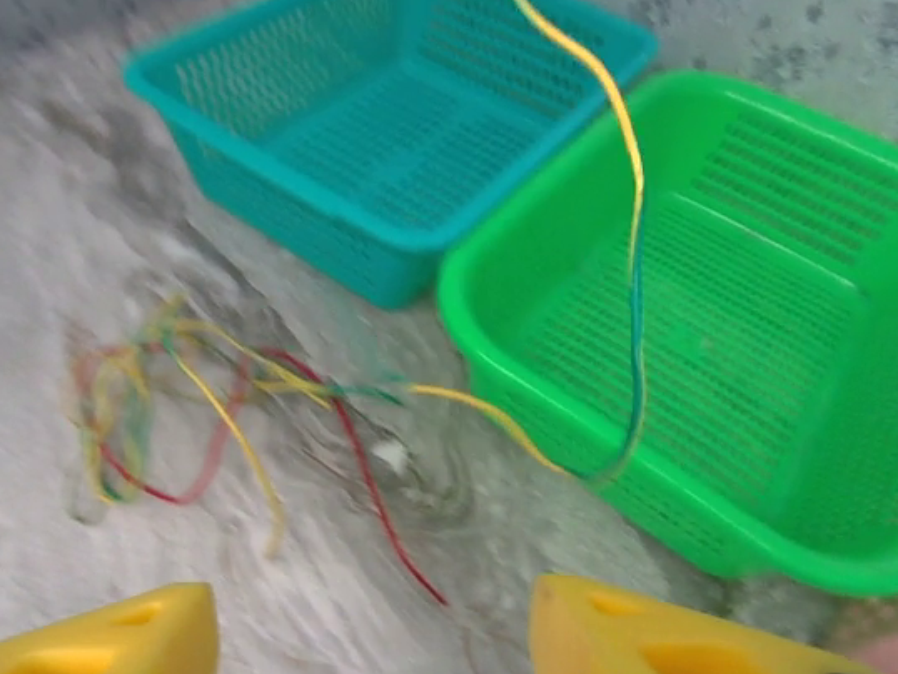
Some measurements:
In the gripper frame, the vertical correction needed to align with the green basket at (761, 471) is 16.0 centimetres down.
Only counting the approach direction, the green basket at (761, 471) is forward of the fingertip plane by 26.4 centimetres.
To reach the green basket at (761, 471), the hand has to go right.
